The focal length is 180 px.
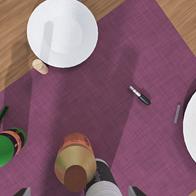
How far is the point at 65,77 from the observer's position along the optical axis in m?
0.367

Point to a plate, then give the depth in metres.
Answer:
(62, 32), 0.363 metres

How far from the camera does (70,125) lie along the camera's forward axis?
368 mm

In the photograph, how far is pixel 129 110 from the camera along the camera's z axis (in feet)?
1.262

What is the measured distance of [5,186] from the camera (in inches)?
13.82

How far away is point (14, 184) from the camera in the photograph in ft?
1.159

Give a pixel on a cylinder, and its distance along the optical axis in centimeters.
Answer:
[40,66], 29.9 centimeters

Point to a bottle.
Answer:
[75,162]

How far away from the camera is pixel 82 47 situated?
36.3 centimetres

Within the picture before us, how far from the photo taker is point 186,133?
37.9cm

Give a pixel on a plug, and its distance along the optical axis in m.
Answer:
[141, 96], 0.375 m

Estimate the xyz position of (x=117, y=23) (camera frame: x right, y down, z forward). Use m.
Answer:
(0.040, -0.160, 0.381)

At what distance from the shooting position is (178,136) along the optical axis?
399 millimetres

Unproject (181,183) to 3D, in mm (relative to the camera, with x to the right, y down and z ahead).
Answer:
(182, 189, 399)
